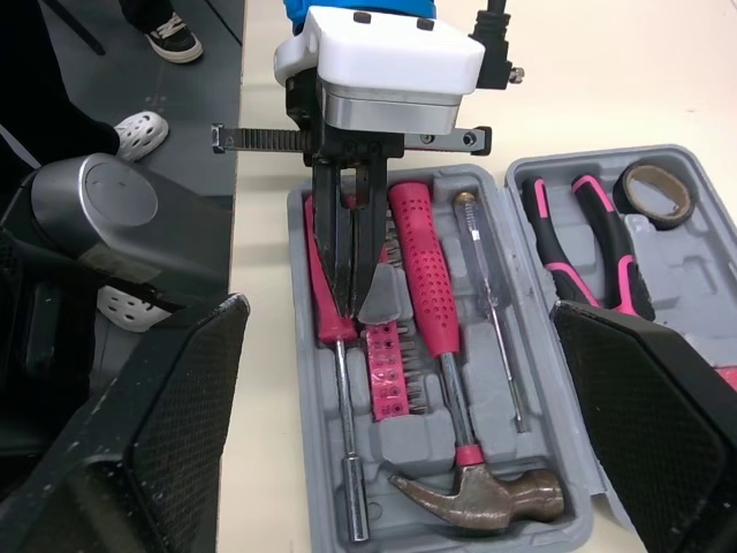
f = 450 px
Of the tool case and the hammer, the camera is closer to the hammer.
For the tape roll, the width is 0.043 m.
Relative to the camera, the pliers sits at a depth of 0.227 m.
